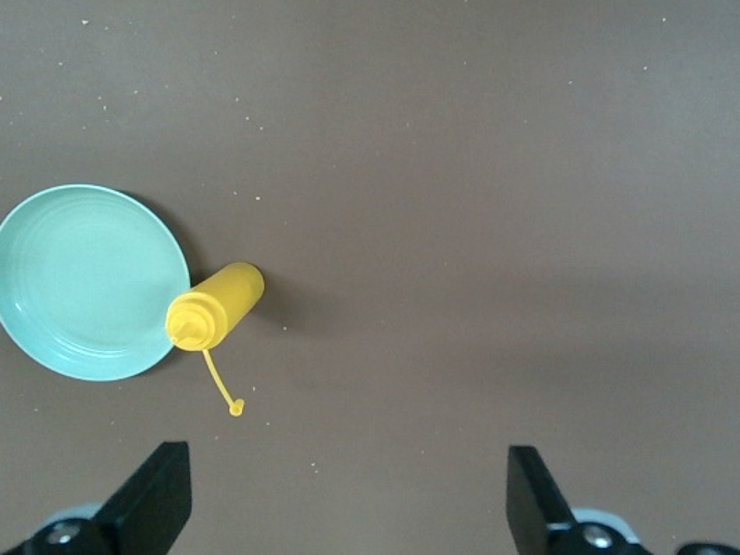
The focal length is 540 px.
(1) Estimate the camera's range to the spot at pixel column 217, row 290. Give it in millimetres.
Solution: About 443 millimetres.
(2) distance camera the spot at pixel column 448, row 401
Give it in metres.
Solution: About 0.578 metres.
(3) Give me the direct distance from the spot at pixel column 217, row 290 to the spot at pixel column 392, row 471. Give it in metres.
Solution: About 0.296 metres.
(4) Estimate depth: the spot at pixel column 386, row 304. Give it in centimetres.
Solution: About 55.6 centimetres.
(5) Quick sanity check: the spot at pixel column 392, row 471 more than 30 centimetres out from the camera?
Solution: Yes.
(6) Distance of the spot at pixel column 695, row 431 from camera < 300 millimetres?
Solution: No.
